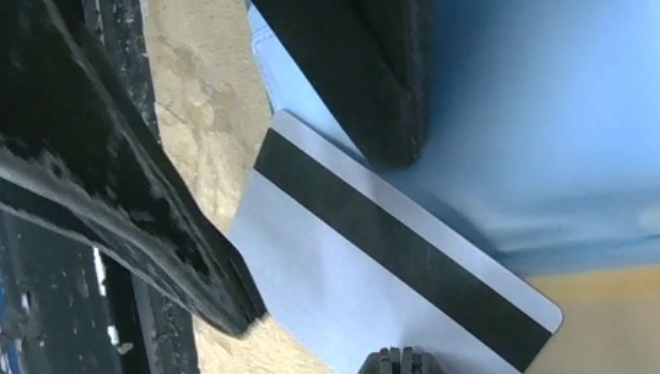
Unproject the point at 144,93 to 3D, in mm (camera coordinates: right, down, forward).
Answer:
(-56, -28, 202)

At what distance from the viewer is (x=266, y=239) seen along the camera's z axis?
0.17 metres

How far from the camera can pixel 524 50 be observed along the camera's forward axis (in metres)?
0.12

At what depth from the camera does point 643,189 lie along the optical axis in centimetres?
11.5

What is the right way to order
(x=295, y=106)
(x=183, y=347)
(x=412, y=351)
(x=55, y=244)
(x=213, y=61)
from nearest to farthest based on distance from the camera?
1. (x=412, y=351)
2. (x=295, y=106)
3. (x=213, y=61)
4. (x=183, y=347)
5. (x=55, y=244)

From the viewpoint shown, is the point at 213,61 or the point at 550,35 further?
the point at 213,61

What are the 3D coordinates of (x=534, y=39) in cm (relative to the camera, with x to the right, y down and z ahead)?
(4.0, -2.9, 12.1)

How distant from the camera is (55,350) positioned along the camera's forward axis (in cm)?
24.7

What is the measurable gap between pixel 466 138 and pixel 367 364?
52 mm

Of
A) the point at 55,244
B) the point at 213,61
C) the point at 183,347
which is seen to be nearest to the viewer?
the point at 213,61

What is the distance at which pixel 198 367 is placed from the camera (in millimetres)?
212

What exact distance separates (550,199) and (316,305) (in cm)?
6.9

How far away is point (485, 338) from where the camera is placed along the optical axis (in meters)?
0.14

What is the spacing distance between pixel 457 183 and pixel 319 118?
39 millimetres

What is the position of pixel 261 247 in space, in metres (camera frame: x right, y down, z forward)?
(-0.018, 0.016, 0.173)

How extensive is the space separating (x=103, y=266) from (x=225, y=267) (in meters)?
0.13

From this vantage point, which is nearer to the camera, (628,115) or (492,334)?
(628,115)

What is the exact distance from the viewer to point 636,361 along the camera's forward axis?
121 millimetres

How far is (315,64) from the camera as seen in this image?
0.420ft

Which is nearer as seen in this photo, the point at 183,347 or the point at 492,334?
the point at 492,334

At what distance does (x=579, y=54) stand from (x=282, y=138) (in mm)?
75

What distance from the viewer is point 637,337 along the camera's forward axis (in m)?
0.12
